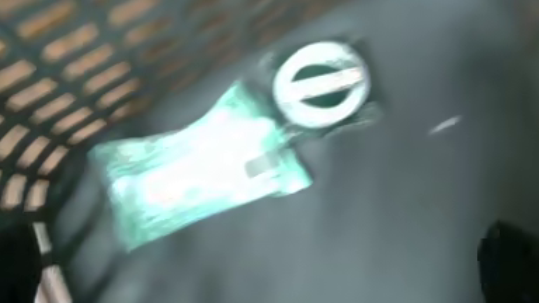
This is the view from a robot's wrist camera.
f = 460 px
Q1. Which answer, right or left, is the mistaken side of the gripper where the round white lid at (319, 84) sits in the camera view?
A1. Left.

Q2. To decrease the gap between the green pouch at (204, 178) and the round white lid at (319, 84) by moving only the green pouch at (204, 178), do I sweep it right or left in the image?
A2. Right.

